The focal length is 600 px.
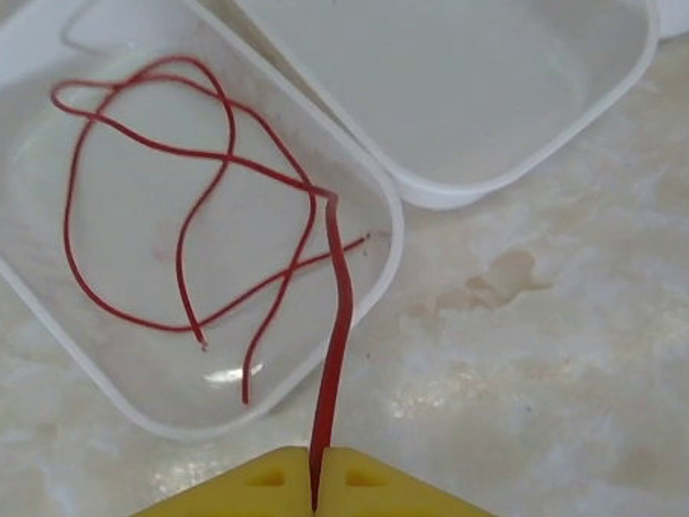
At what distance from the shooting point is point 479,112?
0.353 metres

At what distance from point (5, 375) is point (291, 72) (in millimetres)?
234

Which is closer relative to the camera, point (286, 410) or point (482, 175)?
point (286, 410)

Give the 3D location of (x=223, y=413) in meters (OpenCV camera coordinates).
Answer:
(-0.065, 0.083, 0.315)

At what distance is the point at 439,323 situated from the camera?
0.329 metres

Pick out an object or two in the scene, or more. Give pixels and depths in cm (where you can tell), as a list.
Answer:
- red cable (199,199)
- bench (592,349): 32.5 cm

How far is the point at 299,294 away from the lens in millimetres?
331

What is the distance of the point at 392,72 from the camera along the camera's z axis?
360 millimetres

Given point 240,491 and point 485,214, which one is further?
point 485,214

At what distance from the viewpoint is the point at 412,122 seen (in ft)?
1.154

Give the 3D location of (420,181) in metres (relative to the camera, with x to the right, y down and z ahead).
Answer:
(0.035, -0.036, 0.279)

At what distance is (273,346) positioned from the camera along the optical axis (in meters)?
0.325

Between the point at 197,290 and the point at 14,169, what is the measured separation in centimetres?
13.4

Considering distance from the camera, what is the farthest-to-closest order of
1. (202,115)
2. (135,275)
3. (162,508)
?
(202,115) → (135,275) → (162,508)

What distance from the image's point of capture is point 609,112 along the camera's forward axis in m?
0.355

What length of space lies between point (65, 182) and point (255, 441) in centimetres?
18.9

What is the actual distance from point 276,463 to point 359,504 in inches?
0.63

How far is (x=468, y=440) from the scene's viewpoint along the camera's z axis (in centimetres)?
31.5
